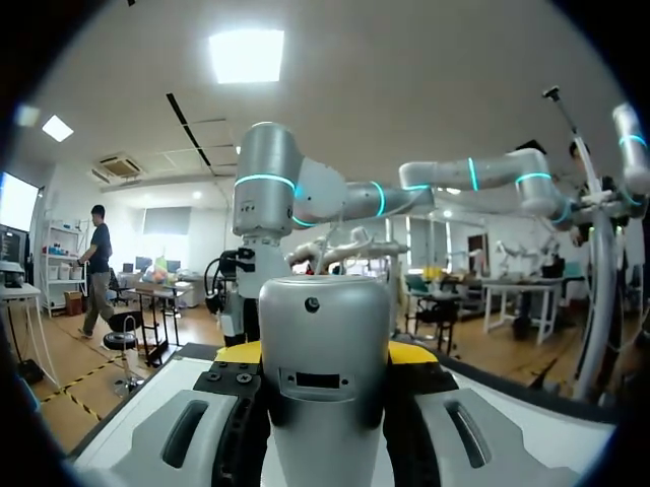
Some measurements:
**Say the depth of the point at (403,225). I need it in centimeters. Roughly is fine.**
Somewhere near 480 centimeters.

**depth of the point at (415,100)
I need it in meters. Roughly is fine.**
It's about 1.68 meters away.

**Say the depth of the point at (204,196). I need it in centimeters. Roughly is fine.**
It's roughly 388 centimeters from the lens.

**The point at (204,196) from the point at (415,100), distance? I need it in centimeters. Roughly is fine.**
Around 417 centimeters, point to point.

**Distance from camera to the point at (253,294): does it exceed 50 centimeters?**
no

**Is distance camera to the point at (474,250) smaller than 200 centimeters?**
no

